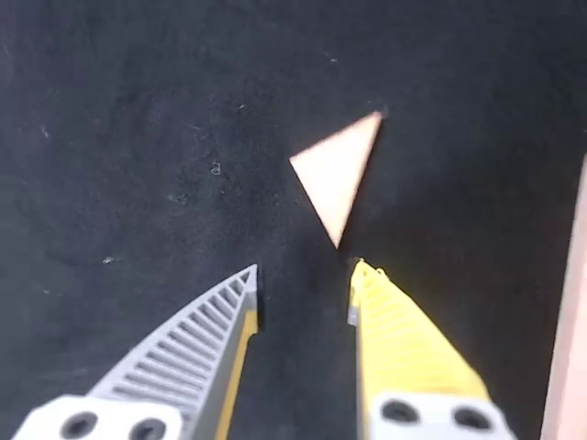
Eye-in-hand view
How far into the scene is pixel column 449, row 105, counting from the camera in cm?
approx. 15.0 cm
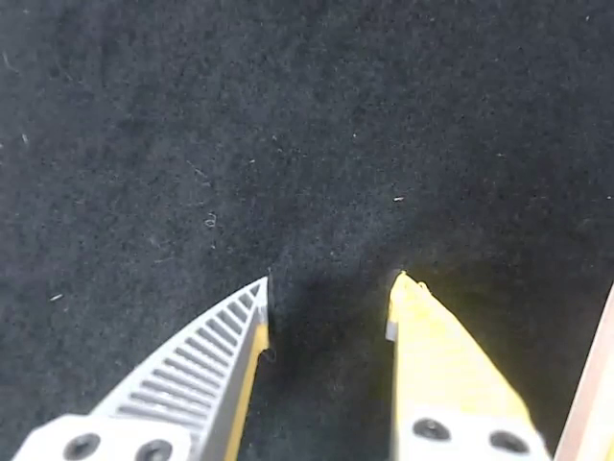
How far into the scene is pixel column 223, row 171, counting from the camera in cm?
approx. 15.1 cm
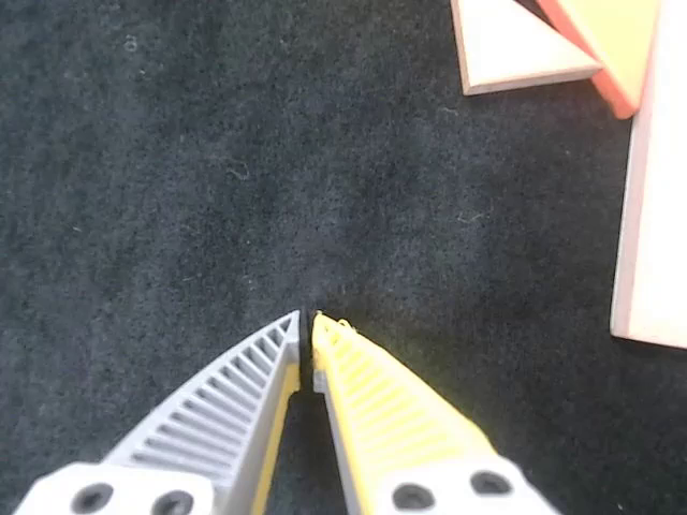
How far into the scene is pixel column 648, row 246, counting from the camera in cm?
approx. 11.9 cm
